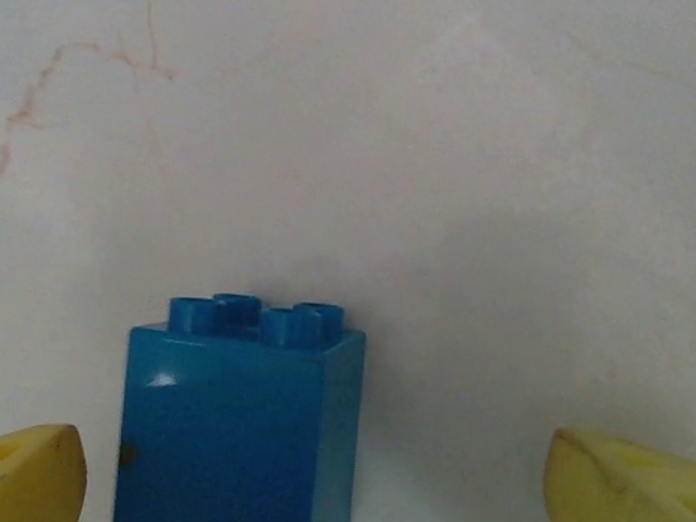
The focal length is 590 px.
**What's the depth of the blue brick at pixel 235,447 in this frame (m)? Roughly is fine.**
Roughly 0.08 metres

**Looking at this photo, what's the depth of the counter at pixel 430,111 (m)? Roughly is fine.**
Roughly 0.11 metres

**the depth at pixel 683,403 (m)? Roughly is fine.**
Roughly 0.10 metres

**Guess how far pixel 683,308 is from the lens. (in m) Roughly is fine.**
Roughly 0.10 metres

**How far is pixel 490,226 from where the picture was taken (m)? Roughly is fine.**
Roughly 0.11 metres

